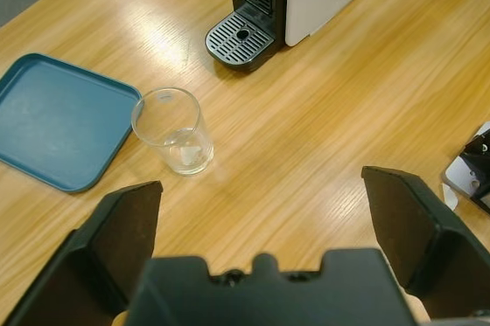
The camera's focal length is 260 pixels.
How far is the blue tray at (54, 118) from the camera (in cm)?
38.1
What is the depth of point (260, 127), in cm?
35.6
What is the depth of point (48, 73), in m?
0.392
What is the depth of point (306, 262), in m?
0.304
